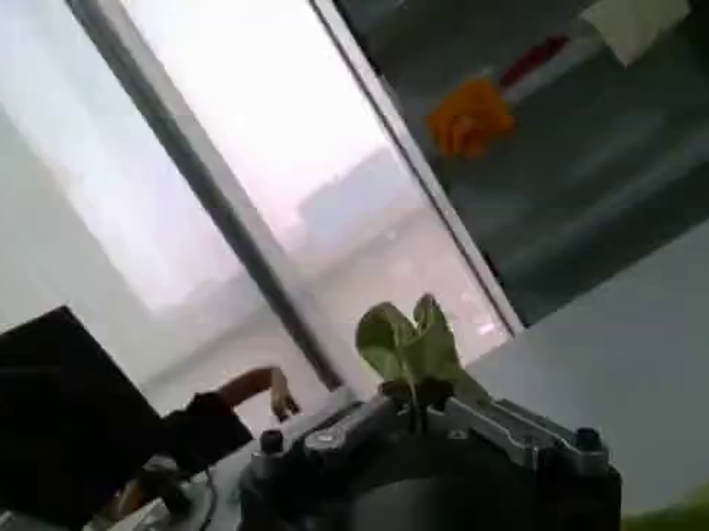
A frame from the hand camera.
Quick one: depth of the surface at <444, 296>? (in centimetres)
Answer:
177.1
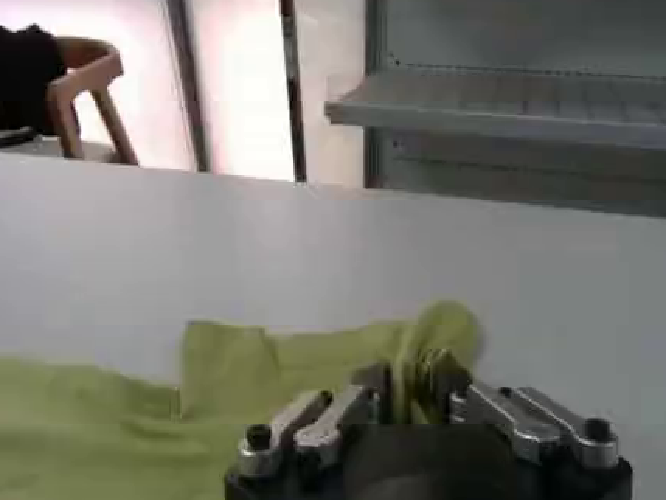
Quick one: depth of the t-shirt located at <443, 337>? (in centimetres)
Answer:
24.3
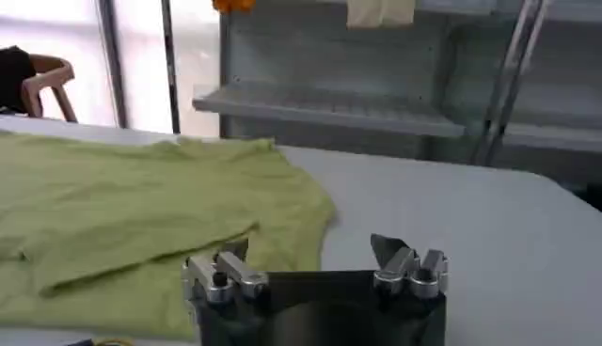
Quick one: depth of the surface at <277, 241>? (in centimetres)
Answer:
27.7
